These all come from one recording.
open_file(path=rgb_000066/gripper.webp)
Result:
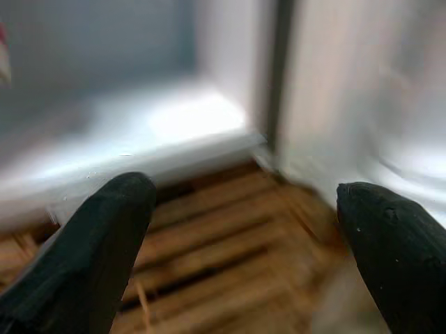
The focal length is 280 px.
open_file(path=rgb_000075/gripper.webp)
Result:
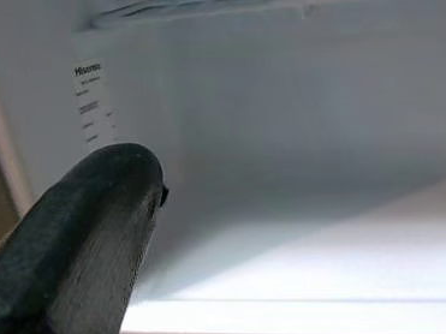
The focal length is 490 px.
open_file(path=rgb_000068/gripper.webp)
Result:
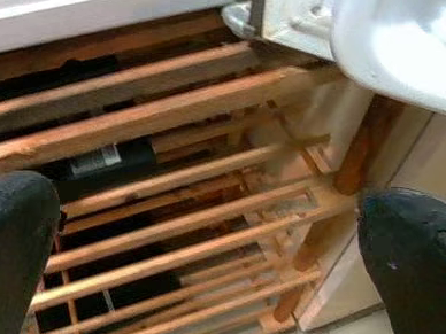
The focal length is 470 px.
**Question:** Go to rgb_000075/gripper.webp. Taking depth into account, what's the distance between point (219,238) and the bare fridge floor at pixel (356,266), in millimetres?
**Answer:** 112 millimeters

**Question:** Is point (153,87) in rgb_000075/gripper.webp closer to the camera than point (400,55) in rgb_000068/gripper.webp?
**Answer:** Nope

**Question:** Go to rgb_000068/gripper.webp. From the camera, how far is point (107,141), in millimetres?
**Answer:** 234 millimeters

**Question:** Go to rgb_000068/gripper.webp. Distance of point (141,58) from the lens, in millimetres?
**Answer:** 265 millimeters

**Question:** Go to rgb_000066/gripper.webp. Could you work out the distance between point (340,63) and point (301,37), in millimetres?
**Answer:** 44 millimeters

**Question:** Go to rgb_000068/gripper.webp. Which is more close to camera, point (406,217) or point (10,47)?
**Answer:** Point (406,217)

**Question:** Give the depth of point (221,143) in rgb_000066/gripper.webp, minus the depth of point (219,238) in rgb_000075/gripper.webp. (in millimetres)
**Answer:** -93 millimeters

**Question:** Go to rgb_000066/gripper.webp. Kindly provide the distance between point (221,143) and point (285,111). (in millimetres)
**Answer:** 76 millimeters

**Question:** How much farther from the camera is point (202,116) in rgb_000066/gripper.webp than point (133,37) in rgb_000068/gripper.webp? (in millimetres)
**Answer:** 70 millimeters

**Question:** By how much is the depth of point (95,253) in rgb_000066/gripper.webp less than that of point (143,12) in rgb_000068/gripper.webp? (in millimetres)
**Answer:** 176 millimeters

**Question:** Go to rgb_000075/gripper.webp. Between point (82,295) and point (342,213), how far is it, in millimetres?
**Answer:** 362 millimeters

